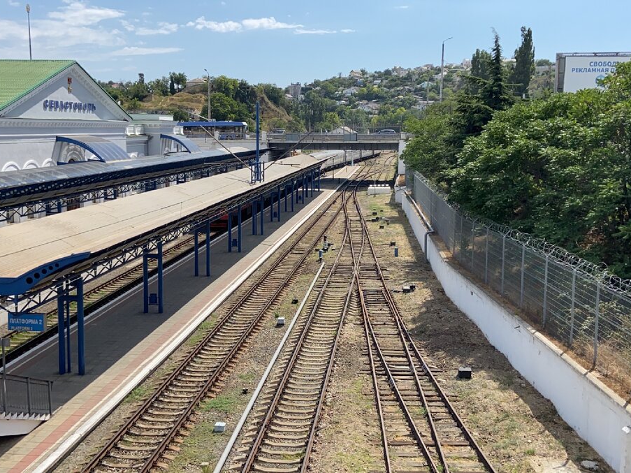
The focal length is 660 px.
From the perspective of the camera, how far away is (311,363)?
16376 millimetres

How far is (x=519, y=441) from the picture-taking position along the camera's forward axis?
459 inches

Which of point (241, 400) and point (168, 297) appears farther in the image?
point (168, 297)

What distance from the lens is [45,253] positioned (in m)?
13.9

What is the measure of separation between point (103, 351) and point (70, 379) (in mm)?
2004

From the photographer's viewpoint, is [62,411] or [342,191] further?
[342,191]

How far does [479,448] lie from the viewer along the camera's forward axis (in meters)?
11.2

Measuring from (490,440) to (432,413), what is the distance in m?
1.49

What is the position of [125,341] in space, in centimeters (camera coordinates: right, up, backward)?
(-517, -287, -1814)

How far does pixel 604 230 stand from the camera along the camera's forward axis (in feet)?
56.5

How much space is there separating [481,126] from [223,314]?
48.2ft

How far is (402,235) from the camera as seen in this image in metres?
39.6

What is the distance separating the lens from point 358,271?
2807 centimetres

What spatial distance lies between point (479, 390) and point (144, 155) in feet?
157

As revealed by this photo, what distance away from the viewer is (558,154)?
1806cm

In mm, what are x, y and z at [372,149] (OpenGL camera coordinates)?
(6830, 10516, -79040)

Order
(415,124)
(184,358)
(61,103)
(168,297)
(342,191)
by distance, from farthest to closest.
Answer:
(342,191) → (415,124) → (61,103) → (168,297) → (184,358)

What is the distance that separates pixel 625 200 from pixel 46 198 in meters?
21.4

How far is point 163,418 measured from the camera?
1326 cm

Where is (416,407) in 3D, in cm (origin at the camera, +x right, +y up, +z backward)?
(208, -352, -1346)

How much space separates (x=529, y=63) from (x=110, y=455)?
198 ft

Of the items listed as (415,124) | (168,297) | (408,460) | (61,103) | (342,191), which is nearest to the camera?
(408,460)

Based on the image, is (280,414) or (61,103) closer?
(280,414)
